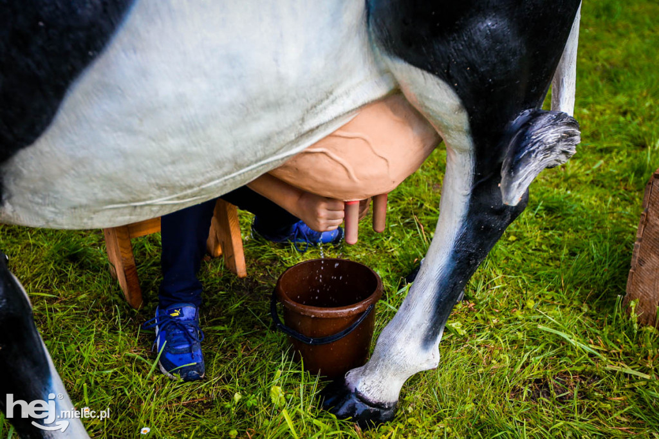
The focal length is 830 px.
**The blue sneaker at <301, 235> vs the blue jeans, which is nearer the lens?**
the blue jeans

**The point at <165, 136> vs the brown bucket, which is nearer the lens?**
the point at <165, 136>

**depth of the point at <290, 134>**
1.46 m

**How far is the point at <298, 24> from where the picture was taken?**
1.37 m

